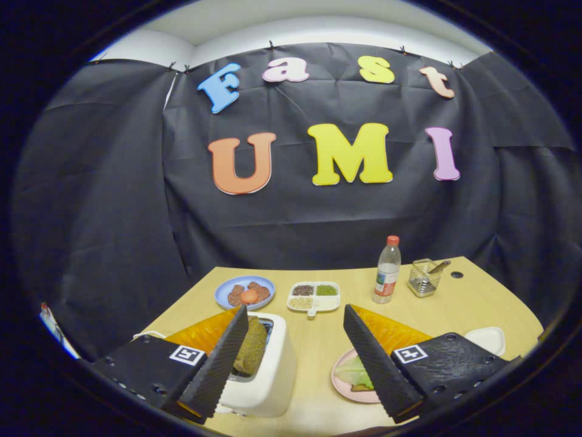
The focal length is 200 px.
[request] Guess how far the divided dish seen at (x=315, y=297) is from the lens. I need it in cm. Just the number.
[reply] 54.0
[request] The table seen at (x=327, y=346) is how far from the camera? I need it in cm. Just the number.
[reply] 34.3
[request] How far away from the viewer does the bottle seen at (x=387, y=271) sit? I need it in cm. Just the number.
[reply] 46.2
[request] Camera-wise, the spot at (x=208, y=293) or the spot at (x=395, y=191), which is closer?
[reply] spot at (x=208, y=293)
[request] quick q: the spot at (x=396, y=147) farther from cam than the spot at (x=138, y=212)? Answer yes or no.
[reply] Yes
[request] depth of the spot at (x=207, y=160)
I need it in cm. Just the number.
[reply] 81.8
